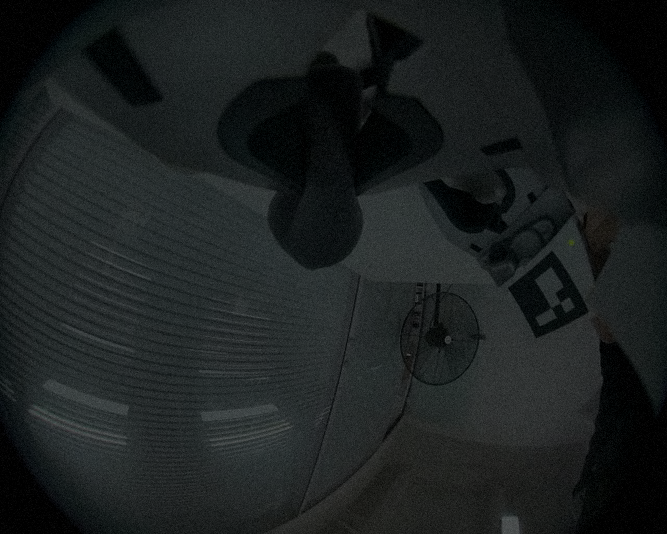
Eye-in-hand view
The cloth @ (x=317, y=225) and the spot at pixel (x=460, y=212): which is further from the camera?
the spot at pixel (x=460, y=212)
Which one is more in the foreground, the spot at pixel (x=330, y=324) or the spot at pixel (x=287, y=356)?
The spot at pixel (x=287, y=356) is in front.
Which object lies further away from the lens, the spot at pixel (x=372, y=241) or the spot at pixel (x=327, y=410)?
The spot at pixel (x=327, y=410).
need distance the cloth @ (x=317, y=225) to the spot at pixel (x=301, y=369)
Close to 50.4 centimetres.
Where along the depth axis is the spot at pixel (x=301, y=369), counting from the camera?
Maybe 44.7 centimetres.
